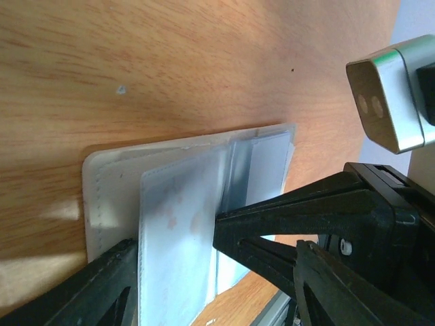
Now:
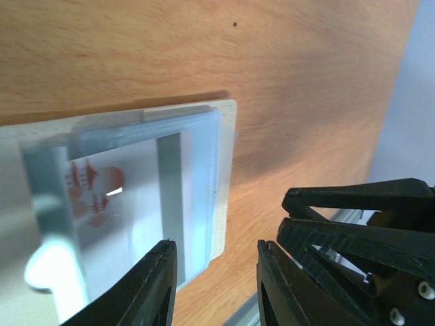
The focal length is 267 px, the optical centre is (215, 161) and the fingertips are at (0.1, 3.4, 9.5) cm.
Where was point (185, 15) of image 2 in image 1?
[272, 62]
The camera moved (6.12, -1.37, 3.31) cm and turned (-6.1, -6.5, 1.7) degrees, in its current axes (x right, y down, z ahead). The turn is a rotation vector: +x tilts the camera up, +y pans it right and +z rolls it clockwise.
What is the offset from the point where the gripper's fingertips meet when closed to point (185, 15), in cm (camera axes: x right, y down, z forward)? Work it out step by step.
In image 1: (272, 62)
Lens distortion: small
Without the rotation = (272, 62) rotated by (6.1, 6.5, -1.7) degrees = (305, 22)
Shift in x = 305 − 185 = 120 px
Pixels from centre = 305 − 215 = 90 px
Depth = (focal length × move right − pixels from centre × move ahead) / shift = (267 × 6.12 − 90 × 3.31) / 120 = (1634.04 − 297.9) / 120 = 1336.14 / 120 = 11.1 cm
Right of the camera = (x − centre x) × depth / focal length = (185 − 215) × 11.1 / 267 = -1.2 cm
Down from the camera = (y − centre y) × depth / focal length = (15 − 161) × 11.1 / 267 = -6.1 cm
From the fingertips = (right, down, depth) − fingertips = (-1.2, -6.1, 11.1) − (0.1, 3.4, 9.5) = (-1.3, -9.5, 1.6) cm
Between the fingers? no
